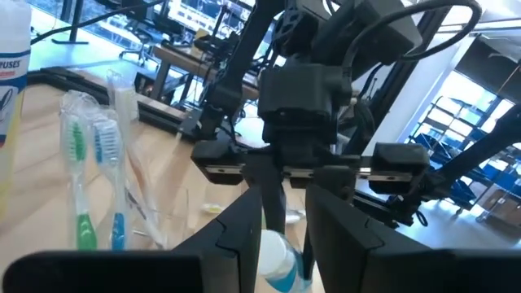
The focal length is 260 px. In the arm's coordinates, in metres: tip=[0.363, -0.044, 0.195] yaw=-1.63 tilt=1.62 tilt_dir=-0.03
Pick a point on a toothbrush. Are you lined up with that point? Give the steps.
Toothbrush: pixel (75, 143)
Spot straight below the gripper: below the image
Gap right in the image ≈ -0.119 m
Gap up in the image ≈ 0.058 m
Image right, in the arm's axes = (cos(yaw), sin(yaw)) = (cos(-1.63), sin(-1.63)) = (-0.059, -0.998)
Image up, in the arm's axes = (-sin(yaw), cos(yaw)) = (0.998, -0.059)
Move = gap right × image right + gap up × image up = -0.119 × (-0.059, -0.998) + 0.058 × (0.998, -0.059) = (0.065, 0.115) m
Goal = tip + move = (0.363, -0.044) + (0.065, 0.115) = (0.428, 0.071) m
Distance to move = √(0.065² + 0.115²) = 0.132 m
Lined up (within 0.02 m)? 0.132 ≥ 0.02, so no
